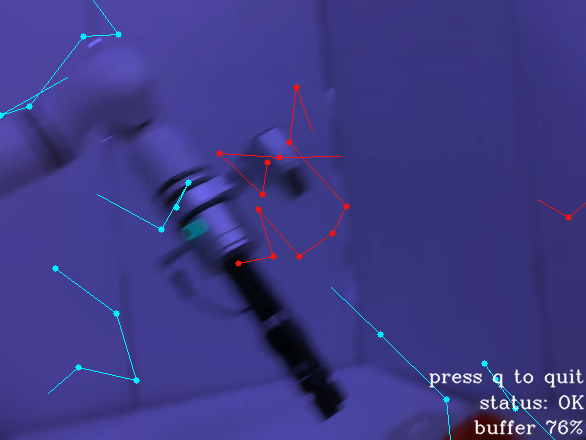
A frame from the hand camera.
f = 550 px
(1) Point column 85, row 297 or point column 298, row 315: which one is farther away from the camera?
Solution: point column 298, row 315
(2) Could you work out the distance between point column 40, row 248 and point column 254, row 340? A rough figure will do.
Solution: 38 cm
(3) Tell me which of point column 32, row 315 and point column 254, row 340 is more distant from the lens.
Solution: point column 254, row 340
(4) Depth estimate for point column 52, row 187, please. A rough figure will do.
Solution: 84 cm
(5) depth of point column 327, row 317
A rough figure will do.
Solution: 104 cm
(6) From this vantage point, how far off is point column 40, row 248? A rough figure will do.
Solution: 83 cm
